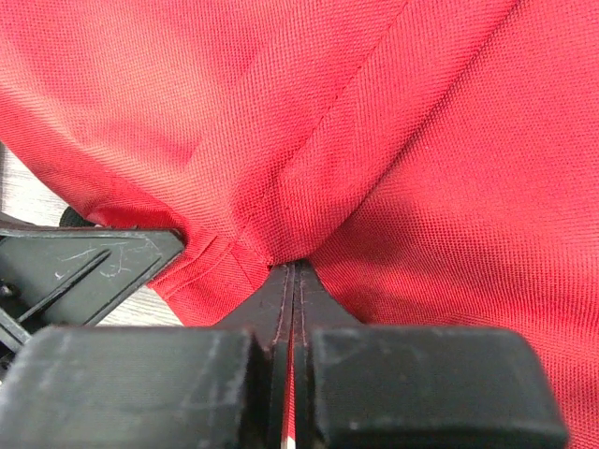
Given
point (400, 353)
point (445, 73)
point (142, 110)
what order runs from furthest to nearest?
point (142, 110)
point (445, 73)
point (400, 353)

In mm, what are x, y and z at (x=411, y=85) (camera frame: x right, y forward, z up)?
(32, 106, 40)

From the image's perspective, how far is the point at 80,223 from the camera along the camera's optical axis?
223mm

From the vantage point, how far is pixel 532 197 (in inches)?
4.28

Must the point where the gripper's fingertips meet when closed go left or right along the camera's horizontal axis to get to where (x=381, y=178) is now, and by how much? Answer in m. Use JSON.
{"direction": "right", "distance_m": 0.030}

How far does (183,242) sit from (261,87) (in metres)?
0.115

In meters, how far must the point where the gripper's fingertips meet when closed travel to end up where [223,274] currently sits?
0.060

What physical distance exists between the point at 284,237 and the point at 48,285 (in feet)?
0.427

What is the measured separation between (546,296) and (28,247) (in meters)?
0.218

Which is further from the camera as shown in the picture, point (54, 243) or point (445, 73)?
point (54, 243)

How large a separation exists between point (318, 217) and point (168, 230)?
0.104 m

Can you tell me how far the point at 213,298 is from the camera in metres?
0.196

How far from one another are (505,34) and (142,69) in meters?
0.117

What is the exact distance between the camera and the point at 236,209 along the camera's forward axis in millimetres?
123

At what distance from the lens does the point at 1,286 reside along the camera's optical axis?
172mm

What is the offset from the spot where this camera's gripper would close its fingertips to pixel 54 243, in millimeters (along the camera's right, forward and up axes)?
(-118, 28, 8)

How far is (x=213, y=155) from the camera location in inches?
4.91

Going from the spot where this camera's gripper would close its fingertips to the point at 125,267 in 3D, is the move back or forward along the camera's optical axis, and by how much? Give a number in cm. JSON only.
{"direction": "forward", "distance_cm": 3.8}

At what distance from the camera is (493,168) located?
0.112 m

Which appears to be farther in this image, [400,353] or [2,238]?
[2,238]

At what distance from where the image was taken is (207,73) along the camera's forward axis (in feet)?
0.397

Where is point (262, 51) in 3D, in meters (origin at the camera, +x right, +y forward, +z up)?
(-0.011, 0.108, 0.051)

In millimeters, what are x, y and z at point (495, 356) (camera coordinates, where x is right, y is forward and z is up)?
(18, 33, -12)

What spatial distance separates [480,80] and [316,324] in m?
0.085

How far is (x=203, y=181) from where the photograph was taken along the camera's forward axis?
0.128 metres

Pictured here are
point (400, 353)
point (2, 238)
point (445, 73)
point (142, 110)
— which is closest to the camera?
point (400, 353)
